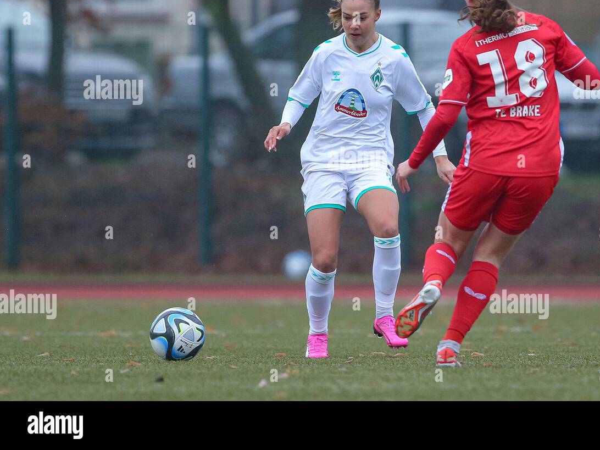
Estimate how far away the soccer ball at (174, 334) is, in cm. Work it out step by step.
Edges: (149, 334), (206, 334)
Physical size ≈ 30.3 cm
Size in pixels = 206 - 149 = 57 px
Focal length ≈ 1130 px
Depth = focal length * physical size / size in pixels = 1130 * 30.3 / 57 = 600.7 cm
